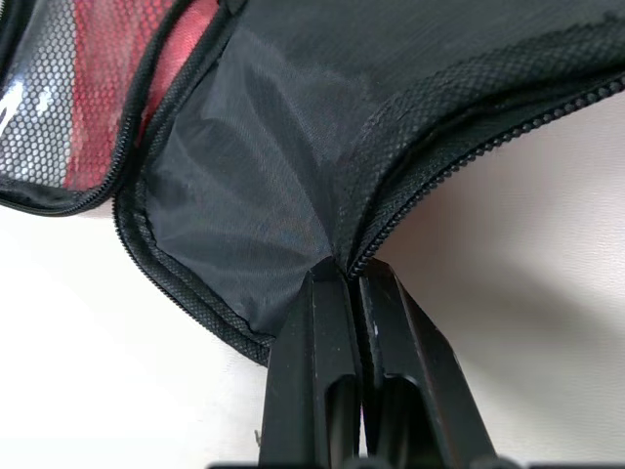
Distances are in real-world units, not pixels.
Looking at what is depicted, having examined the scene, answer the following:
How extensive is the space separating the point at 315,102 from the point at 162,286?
0.077m

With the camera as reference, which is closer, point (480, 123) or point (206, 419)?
point (480, 123)

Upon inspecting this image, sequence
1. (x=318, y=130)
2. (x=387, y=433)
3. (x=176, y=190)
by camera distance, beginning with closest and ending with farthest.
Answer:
(x=387, y=433) < (x=318, y=130) < (x=176, y=190)

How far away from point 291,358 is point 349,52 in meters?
0.082

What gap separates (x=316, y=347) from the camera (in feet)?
0.207

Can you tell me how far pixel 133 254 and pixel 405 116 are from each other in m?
0.111

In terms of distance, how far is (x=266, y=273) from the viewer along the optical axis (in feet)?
0.375

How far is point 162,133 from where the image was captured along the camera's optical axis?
6.08 inches

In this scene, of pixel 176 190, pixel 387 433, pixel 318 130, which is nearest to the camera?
pixel 387 433

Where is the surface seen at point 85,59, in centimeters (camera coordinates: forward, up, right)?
(17.0, 7.9, -9.9)

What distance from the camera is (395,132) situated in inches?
2.79

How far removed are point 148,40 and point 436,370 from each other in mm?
164

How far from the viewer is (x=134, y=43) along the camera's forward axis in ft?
0.529

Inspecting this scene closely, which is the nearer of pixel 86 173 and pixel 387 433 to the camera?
pixel 387 433

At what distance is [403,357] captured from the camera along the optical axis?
2.43 inches

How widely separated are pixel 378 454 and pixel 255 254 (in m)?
0.068

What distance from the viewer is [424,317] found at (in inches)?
2.75

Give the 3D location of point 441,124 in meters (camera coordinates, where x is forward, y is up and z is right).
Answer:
(0.067, 0.019, 0.023)

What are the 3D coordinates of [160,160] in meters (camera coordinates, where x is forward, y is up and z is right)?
(0.153, 0.029, -0.059)

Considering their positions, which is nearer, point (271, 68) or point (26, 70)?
point (271, 68)

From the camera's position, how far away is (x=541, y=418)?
104 millimetres

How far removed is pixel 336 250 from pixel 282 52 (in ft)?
0.231

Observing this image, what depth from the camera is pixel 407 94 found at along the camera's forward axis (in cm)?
7.1
